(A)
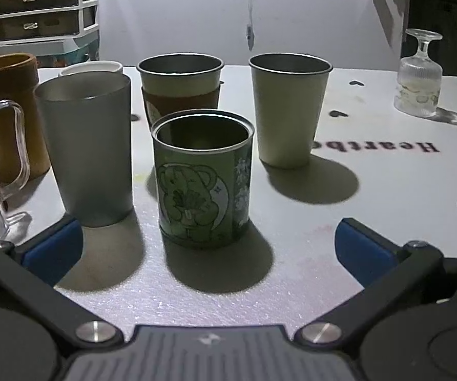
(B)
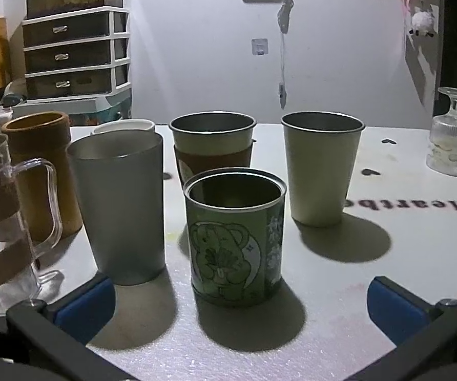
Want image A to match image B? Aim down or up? up
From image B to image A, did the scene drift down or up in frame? up
